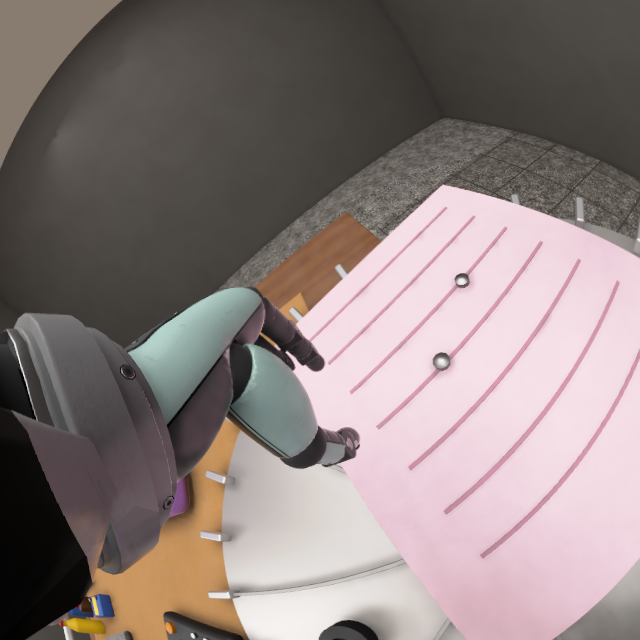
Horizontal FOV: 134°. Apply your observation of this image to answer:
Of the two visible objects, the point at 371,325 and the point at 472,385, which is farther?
the point at 371,325

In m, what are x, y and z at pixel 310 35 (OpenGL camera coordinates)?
(-0.078, 2.345, -1.381)

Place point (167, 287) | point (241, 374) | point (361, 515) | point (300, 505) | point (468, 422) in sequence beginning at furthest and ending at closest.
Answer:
point (167, 287) → point (300, 505) → point (361, 515) → point (468, 422) → point (241, 374)

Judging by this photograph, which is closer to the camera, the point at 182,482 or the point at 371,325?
the point at 371,325

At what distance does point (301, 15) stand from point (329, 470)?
2.84 meters

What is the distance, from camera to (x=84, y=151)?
4.530 ft

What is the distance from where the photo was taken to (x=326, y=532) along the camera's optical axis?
0.28 metres

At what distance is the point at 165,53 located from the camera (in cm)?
114.6

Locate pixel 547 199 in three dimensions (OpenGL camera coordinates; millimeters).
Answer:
(1287, 682, -1065)

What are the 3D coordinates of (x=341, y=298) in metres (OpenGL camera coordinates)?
(0.034, 0.034, -0.430)

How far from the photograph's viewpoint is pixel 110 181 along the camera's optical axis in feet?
5.45

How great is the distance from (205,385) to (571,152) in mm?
2335

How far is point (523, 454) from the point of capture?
17.9cm

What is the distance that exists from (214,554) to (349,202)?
2334 millimetres

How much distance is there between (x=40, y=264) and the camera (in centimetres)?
173.7

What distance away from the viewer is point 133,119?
4.653 feet

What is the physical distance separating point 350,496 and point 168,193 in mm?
2515

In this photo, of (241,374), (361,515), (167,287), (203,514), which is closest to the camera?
(241,374)

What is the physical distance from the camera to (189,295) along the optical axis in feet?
8.73

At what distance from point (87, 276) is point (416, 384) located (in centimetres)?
310.8

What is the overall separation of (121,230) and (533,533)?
290.9 cm

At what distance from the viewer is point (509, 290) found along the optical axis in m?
0.27
